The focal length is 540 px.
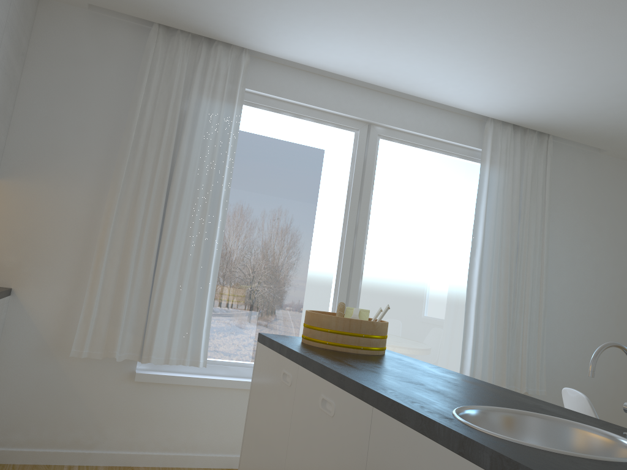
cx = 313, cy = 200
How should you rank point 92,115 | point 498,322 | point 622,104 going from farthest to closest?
point 498,322 > point 622,104 > point 92,115

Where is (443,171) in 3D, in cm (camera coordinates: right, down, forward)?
(104, -24, 432)

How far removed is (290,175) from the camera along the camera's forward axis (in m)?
3.86

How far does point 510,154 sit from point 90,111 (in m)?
3.14

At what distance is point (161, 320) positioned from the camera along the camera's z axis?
3.25 meters

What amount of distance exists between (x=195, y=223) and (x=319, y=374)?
6.04ft

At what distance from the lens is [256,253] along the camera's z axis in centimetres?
372

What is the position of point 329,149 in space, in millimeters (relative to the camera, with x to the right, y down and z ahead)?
(120, -382, 3992)

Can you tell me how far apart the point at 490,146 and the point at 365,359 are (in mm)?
2745

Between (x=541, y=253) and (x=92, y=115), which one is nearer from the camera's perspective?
(x=92, y=115)

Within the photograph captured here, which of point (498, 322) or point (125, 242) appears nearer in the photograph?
point (125, 242)

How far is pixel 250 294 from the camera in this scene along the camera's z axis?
12.1ft

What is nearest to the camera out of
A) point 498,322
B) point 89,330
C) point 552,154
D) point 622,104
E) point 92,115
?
point 89,330

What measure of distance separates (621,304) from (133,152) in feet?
13.8

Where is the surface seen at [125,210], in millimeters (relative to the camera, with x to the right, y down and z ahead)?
(-1147, 57, 3302)

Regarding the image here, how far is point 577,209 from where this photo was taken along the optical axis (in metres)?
4.64

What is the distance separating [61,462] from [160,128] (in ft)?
6.67

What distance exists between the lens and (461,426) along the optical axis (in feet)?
3.75

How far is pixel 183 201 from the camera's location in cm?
339

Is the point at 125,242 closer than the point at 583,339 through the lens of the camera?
Yes

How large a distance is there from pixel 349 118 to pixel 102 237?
1918 mm

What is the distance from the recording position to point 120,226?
129 inches

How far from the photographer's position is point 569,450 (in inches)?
52.3
